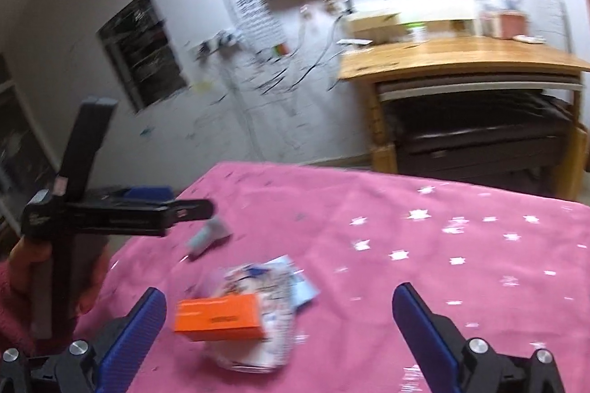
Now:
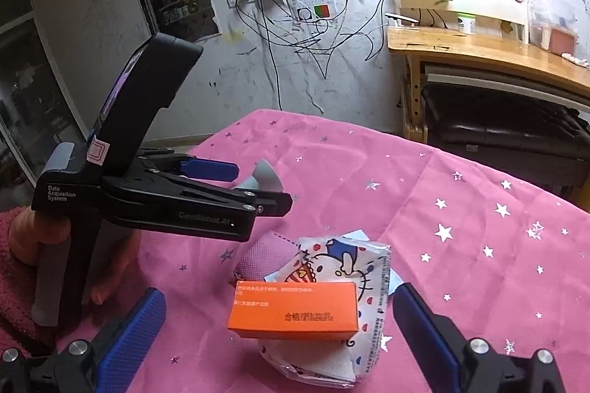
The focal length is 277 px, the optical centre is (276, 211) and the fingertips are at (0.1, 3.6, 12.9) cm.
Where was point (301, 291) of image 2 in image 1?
[222, 302]
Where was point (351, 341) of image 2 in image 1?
[268, 337]
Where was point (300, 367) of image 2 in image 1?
[234, 361]
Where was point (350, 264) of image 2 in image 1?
[269, 282]
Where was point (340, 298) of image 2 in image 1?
[246, 304]
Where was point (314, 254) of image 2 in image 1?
[239, 278]
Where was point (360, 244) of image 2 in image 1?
[273, 266]
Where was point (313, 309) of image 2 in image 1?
[228, 313]
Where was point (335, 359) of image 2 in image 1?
[256, 352]
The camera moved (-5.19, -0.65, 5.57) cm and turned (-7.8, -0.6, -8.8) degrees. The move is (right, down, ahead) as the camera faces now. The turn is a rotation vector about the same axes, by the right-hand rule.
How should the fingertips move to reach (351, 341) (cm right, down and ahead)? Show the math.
Match in image 1: (268, 337)
Lens distortion: too large to triangulate
Depth ≈ 12.3 cm
Right of the camera ≈ 3.7 cm
Down from the camera ≈ 6.4 cm
From the fingertips = (right, down, depth) − fingertips = (3.7, 6.4, 12.3) − (0.1, 3.6, 12.9) = (3.6, 2.8, -0.6) cm
Between the fingers? no
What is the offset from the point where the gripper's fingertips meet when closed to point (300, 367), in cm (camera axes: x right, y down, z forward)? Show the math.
Match in image 1: (234, 361)
Lens distortion: too large to triangulate
Depth ≈ 12.2 cm
Right of the camera ≈ 1.2 cm
Down from the camera ≈ 7.8 cm
From the fingertips = (right, down, depth) − fingertips = (1.2, 7.8, 12.2) − (0.1, 3.6, 12.9) = (1.1, 4.2, -0.7) cm
Between the fingers? no
